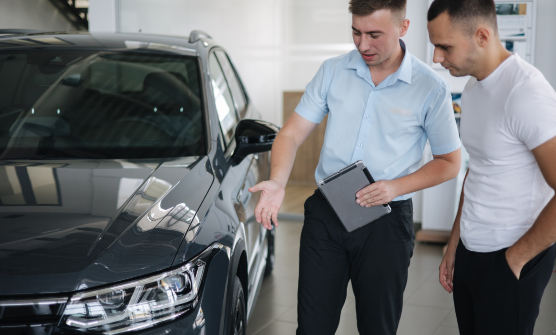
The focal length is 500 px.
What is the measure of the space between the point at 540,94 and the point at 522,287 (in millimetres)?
476

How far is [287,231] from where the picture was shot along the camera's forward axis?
15.4 ft

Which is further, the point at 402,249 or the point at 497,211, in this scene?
the point at 402,249

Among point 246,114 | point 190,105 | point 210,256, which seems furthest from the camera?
point 246,114

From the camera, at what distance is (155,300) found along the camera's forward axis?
1324 mm

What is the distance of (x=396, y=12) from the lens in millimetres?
1506

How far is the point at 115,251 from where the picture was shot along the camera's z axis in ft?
4.39

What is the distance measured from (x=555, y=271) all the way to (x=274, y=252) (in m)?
2.05

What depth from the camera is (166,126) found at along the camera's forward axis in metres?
2.18

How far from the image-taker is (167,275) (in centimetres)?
135

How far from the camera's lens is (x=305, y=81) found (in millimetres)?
5219

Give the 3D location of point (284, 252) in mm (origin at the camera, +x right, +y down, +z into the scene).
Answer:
(51, 683, 3998)

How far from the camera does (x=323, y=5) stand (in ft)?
16.4

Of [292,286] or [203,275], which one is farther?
[292,286]

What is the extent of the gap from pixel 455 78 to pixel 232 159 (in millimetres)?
2652

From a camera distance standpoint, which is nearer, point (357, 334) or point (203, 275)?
point (203, 275)

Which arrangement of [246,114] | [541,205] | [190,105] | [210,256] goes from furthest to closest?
[246,114], [190,105], [210,256], [541,205]

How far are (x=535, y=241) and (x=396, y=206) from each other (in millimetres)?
516

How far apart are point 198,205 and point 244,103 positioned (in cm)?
159

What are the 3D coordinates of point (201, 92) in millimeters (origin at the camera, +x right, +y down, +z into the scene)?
(-347, -340, 2270)

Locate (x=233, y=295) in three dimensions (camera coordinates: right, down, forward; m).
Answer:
(-0.15, 0.43, 1.68)

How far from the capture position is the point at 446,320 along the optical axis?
2.79 meters

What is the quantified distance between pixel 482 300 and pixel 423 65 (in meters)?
0.75
